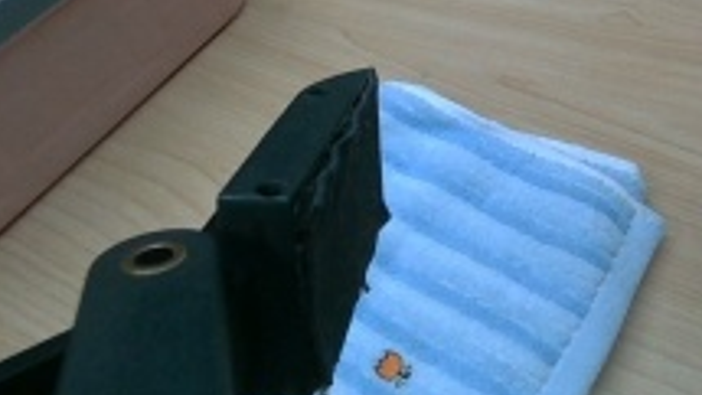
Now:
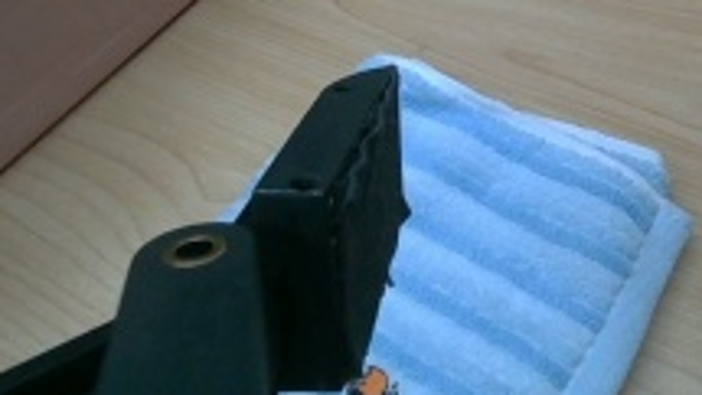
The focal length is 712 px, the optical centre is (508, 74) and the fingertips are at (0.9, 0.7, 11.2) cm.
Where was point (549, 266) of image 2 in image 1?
[540, 263]
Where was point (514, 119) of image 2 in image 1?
[507, 136]
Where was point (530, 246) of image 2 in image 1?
[524, 246]
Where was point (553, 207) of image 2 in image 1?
[543, 212]
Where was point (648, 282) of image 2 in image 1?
[626, 275]
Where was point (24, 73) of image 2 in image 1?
[68, 102]
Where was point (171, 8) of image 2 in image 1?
[194, 42]
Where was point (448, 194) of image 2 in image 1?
[452, 202]
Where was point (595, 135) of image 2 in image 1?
[580, 149]
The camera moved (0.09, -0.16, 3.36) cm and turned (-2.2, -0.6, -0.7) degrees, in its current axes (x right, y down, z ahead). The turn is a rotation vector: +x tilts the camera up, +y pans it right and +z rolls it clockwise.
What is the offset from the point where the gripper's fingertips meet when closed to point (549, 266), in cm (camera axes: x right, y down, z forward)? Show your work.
In image 1: (540, 263)
Lens distortion: small
With the camera's turn undone = (540, 263) rotated by (2.2, 0.6, 0.7) degrees = (545, 235)
Disparity in y = 235 - 266 = -31 px
Pixels from centre = 235 - 74 = 161 px
Depth = (focal length · move down - pixels from centre · move ahead) / disparity = (712 · (-0.16) - 161 · 3.36) / (-31) = (-113.92 - 540.96) / (-31) = -654.88 / (-31) = 21.1 cm
Right of the camera = (x - centre x) · depth / focal length = (549 - 508) · 21.1 / 712 = 1.2 cm
Down from the camera = (y - centre y) · depth / focal length = (266 - 74) · 21.1 / 712 = 5.7 cm
Offset = (right, down, depth) - fingertips = (1.2, 5.7, 21.1) - (0.9, 0.7, 11.2) = (0.3, 5.0, 9.9) cm
Between the fingers? no
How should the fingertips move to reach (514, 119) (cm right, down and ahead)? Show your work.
In image 1: (507, 136)
Lens distortion: small
With the camera's turn undone = (507, 136) rotated by (2.2, 0.6, 0.7) degrees = (514, 109)
Disparity in y = 109 - 119 = -10 px
Pixels from centre = 109 - 74 = 35 px
Depth = (focal length · move down - pixels from centre · move ahead) / disparity = (712 · (-0.16) - 35 · 3.36) / (-10) = (-113.92 - 117.6) / (-10) = -231.52 / (-10) = 23.2 cm
Right of the camera = (x - centre x) · depth / focal length = (514 - 508) · 23.2 / 712 = 0.2 cm
Down from the camera = (y - centre y) · depth / focal length = (119 - 74) · 23.2 / 712 = 1.5 cm
Offset = (right, down, depth) - fingertips = (0.2, 1.5, 23.2) - (0.9, 0.7, 11.2) = (-0.7, 0.8, 12.0) cm
Between the fingers? no
